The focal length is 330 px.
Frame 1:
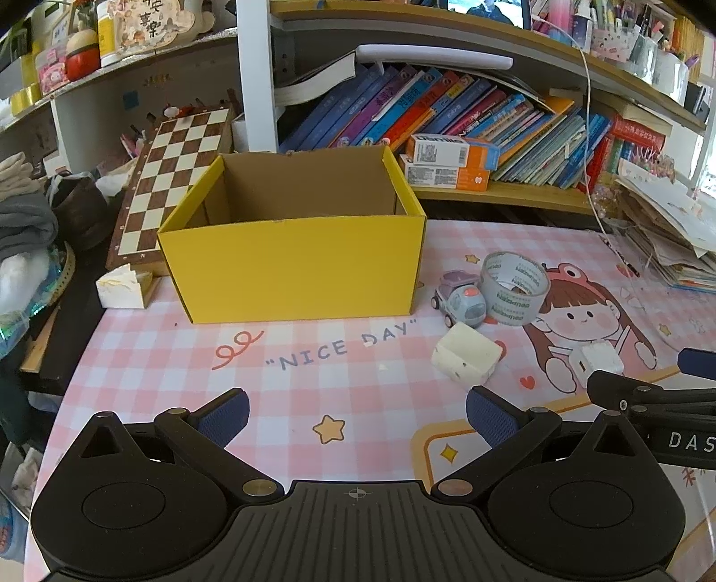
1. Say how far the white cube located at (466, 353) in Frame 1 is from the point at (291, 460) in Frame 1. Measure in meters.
0.171
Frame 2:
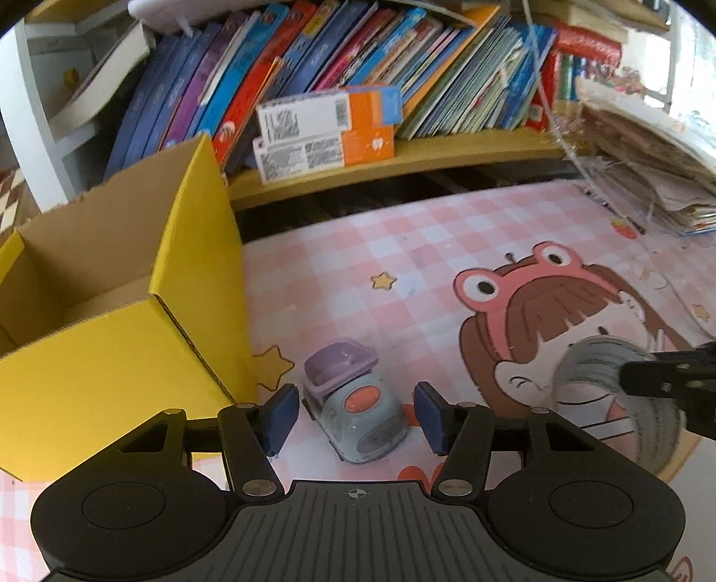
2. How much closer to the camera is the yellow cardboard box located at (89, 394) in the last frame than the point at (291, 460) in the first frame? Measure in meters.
0.134
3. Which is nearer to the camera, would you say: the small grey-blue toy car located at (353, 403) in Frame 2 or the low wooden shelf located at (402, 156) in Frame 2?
small grey-blue toy car
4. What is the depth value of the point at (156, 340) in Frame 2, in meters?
0.098
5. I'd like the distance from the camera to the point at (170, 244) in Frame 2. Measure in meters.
0.109
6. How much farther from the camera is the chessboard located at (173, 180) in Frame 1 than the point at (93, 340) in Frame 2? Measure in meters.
0.300
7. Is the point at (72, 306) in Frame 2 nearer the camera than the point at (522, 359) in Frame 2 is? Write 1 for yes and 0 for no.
0
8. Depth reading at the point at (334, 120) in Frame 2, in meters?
0.289
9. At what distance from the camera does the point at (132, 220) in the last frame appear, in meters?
0.249
